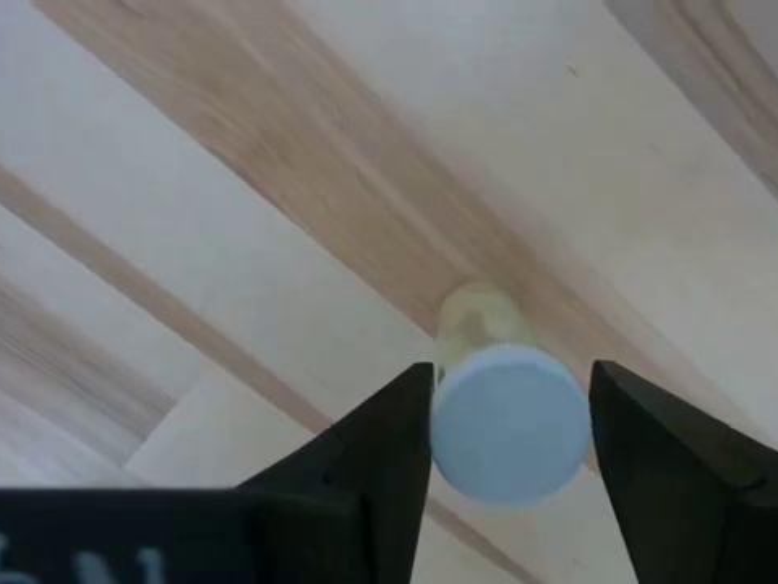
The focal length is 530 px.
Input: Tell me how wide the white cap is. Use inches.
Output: A grasp on the white cap requires a jaw opening of about 1.0 inches.
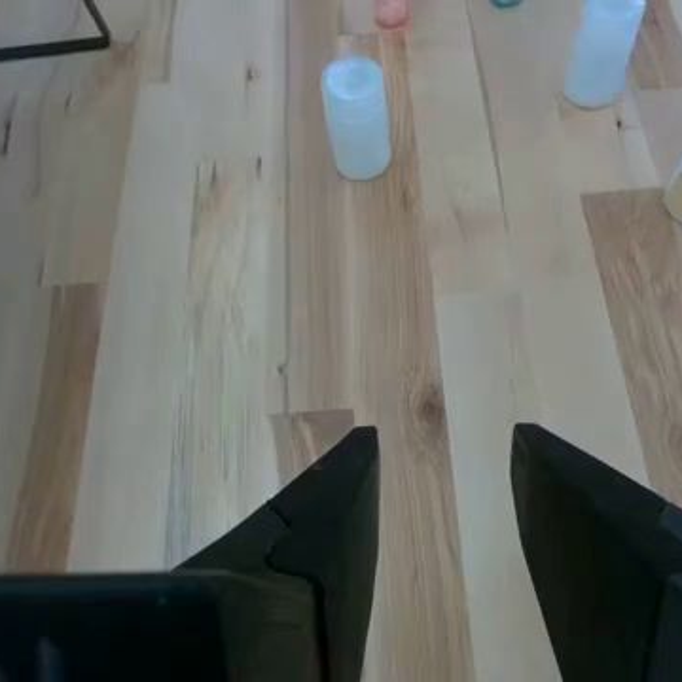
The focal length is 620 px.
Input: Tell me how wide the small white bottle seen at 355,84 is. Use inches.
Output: A grasp on the small white bottle seen at 355,84 requires a jaw opening of about 1.2 inches.
